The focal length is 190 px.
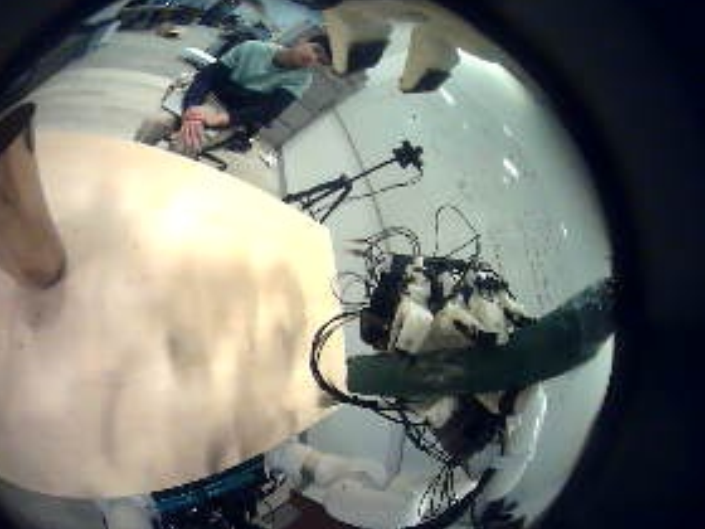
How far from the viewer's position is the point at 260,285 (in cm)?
44.3

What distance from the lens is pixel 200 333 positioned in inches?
10.12

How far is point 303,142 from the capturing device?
1862mm

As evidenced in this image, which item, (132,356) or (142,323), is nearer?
(132,356)

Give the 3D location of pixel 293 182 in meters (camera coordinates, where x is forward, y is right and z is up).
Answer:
(1.782, -0.522, 0.829)

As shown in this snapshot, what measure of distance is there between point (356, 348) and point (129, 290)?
47.36 inches

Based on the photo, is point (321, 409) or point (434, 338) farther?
point (321, 409)

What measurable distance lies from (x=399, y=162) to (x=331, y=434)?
1721 millimetres

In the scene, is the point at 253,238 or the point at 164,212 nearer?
the point at 164,212

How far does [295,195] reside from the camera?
0.96 meters

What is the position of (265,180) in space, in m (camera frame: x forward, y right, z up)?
(1.661, -0.763, 0.858)

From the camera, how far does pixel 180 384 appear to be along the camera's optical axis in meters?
0.18

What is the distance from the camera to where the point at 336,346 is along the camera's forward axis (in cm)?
71.2

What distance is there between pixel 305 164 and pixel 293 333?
1.75m

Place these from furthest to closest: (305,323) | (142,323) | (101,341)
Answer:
(305,323), (142,323), (101,341)

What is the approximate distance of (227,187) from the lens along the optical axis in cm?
43.7

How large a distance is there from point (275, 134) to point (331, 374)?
2.44 m

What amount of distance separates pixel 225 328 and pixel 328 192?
925 millimetres

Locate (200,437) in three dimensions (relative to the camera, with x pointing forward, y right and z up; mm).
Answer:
(173, -251, -325)

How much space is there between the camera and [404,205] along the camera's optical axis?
1335 millimetres

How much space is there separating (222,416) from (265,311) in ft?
0.91

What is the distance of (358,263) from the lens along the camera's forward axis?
1.37m

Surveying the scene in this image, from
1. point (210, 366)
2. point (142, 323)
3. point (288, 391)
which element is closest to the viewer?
point (142, 323)
